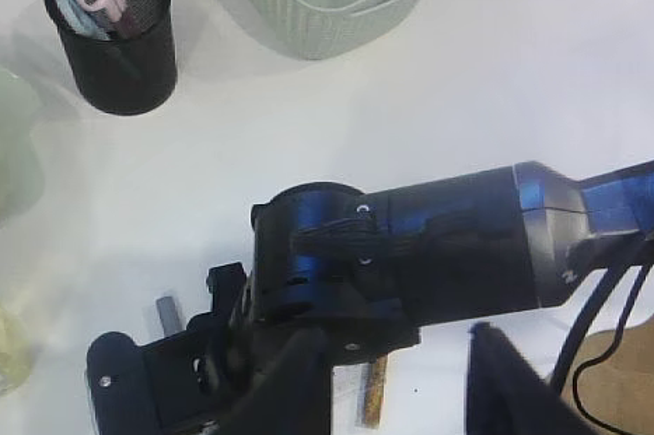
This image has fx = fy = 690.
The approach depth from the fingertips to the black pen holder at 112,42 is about 38.1 cm.
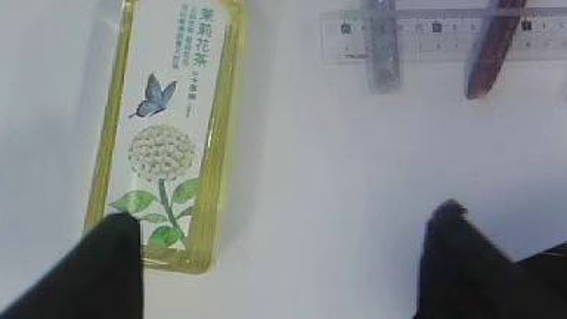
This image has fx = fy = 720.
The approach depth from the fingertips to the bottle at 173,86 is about 19.9 cm.
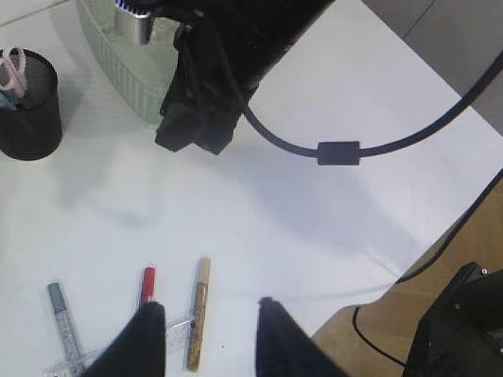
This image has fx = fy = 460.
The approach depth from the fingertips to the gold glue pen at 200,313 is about 35.0 cm.
